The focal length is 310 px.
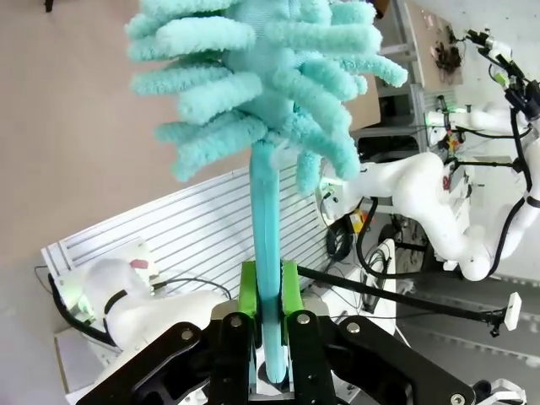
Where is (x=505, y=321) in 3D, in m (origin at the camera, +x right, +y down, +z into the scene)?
(0.386, 0.188, 0.372)

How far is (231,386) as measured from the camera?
7.9 centimetres

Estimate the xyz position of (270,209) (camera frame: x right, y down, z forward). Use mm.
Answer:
(0, 1, 109)

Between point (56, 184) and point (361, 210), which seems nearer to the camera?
point (56, 184)

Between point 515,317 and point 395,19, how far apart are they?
11.788 feet

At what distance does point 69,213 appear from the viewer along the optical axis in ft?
1.45

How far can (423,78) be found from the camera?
1.54 metres

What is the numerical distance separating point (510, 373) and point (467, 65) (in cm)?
302.8

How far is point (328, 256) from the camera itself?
1.15 meters

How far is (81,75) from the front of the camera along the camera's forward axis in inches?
16.58

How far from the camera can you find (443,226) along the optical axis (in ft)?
2.75

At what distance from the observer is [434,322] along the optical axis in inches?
112.10

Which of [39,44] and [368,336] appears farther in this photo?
[39,44]

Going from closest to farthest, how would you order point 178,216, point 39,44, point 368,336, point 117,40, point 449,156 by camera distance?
point 368,336
point 39,44
point 117,40
point 178,216
point 449,156

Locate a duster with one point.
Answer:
(262,76)

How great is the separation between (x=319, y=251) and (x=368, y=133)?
1.26 metres

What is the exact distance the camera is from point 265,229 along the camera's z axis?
0.11 metres

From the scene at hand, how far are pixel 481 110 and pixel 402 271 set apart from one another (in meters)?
1.98
